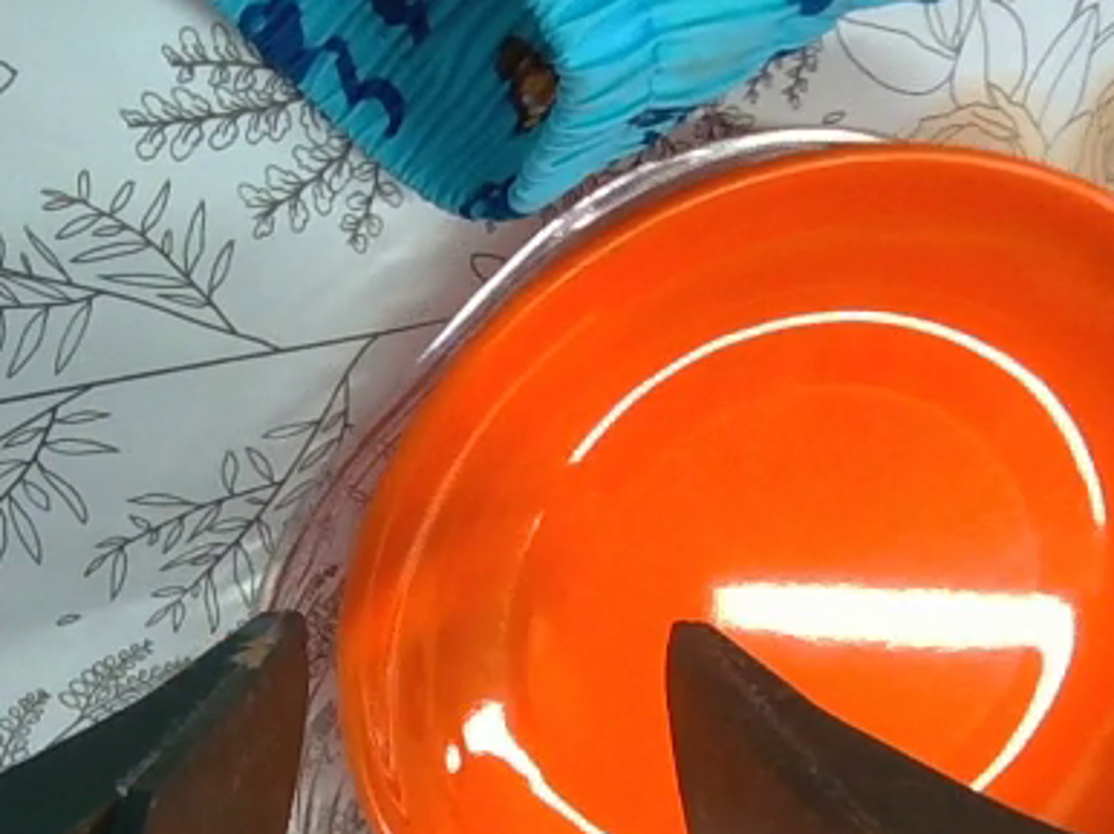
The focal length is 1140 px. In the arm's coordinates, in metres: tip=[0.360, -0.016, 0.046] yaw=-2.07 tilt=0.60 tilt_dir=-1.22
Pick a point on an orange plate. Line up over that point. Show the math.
Orange plate: pixel (910, 417)
Spot straight below the gripper: (433, 582)
Gap right in the image ≈ 0.084 m
Gap up in the image ≈ 0.014 m
Image right, in the arm's axes = (cos(yaw), sin(yaw)) = (cos(-2.07), sin(-2.07)) = (-0.479, -0.878)
Image up, in the arm's axes = (-sin(yaw), cos(yaw)) = (0.878, -0.479)
Move = gap right · image right + gap up · image up = 0.084 · (-0.479, -0.878) + 0.014 · (0.878, -0.479) = (-0.028, -0.080) m
Goal = tip + move = (0.360, -0.016) + (-0.028, -0.080) = (0.332, -0.096) m
Length of the move = √((-0.028)² + (-0.080)²) = 0.085 m
Lined up to begin with (within 0.02 m)? 0.085 ≥ 0.02, so no
